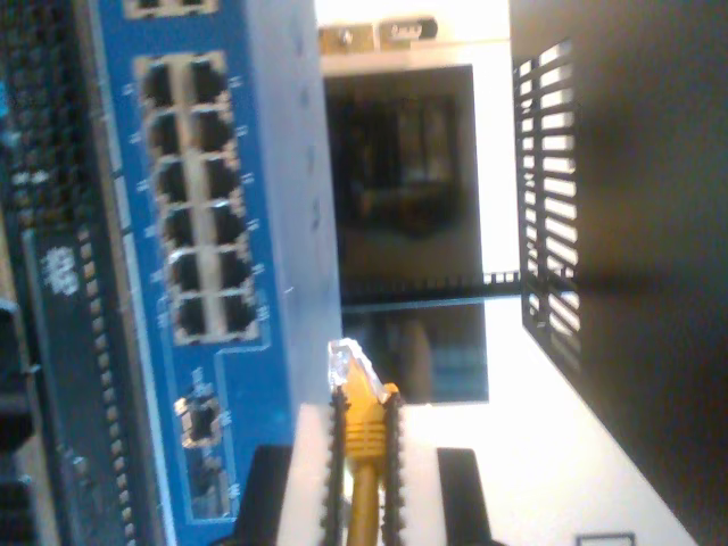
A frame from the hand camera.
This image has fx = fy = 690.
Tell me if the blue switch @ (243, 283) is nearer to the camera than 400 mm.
Yes.
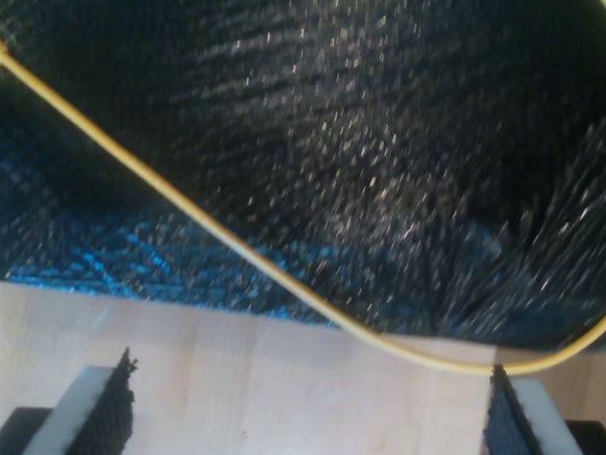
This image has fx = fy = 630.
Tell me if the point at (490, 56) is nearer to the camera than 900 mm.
Yes.
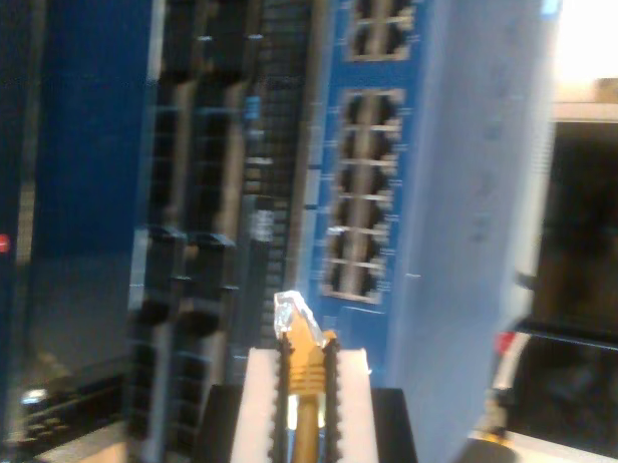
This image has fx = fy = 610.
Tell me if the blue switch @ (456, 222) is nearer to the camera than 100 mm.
No.
